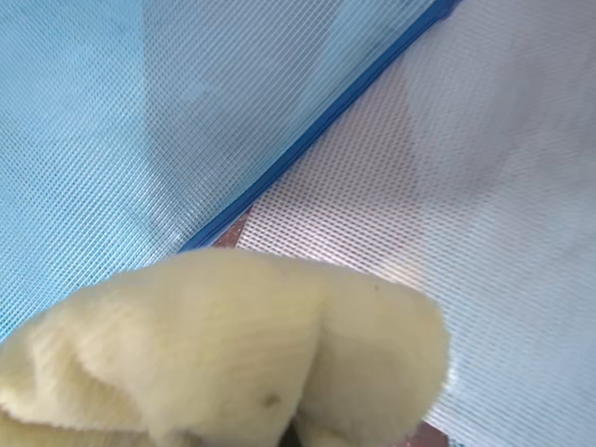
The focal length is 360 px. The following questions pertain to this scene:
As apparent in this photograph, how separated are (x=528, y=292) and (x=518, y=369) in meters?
0.039

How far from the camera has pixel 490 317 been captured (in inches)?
8.73

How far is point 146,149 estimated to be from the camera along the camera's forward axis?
217 mm

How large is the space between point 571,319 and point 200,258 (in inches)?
8.53

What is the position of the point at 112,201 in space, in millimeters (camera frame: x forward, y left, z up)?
(221, 124, 14)

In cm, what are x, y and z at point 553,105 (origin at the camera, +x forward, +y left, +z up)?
(21.2, -13.0, 5.9)

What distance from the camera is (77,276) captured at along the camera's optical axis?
22.6 centimetres

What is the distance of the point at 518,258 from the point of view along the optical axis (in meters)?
0.219

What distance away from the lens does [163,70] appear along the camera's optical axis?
0.213 metres

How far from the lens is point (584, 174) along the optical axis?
214 millimetres

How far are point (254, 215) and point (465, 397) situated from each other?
0.486 ft

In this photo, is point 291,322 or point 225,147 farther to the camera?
point 225,147

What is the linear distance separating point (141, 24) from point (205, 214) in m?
0.123

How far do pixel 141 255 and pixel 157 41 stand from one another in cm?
13.0

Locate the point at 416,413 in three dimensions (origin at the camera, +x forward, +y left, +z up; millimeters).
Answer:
(97, -27, -42)

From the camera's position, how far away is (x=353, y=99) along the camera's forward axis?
213 mm

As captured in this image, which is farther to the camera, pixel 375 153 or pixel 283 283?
pixel 375 153

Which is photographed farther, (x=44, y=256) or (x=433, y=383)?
(x=44, y=256)

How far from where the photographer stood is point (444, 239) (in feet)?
0.718

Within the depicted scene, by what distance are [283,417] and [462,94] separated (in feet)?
0.632

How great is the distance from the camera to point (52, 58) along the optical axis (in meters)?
0.213
